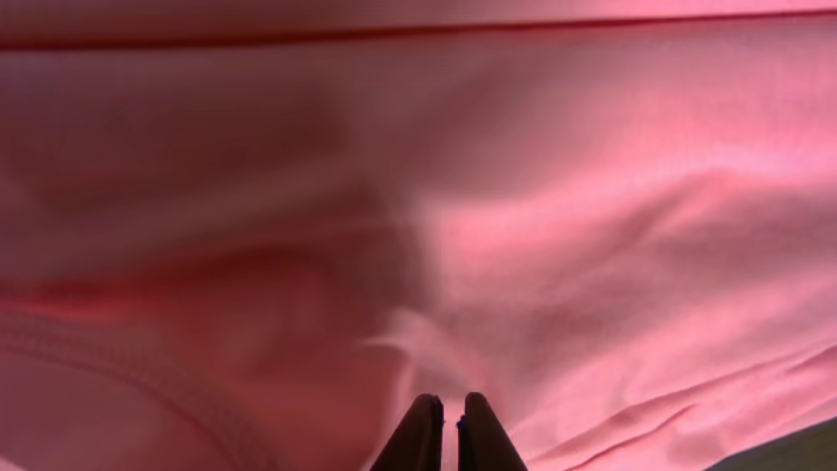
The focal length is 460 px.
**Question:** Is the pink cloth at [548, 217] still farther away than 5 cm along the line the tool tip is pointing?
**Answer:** No

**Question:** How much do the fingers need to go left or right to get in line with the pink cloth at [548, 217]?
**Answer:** Right 2.4 cm

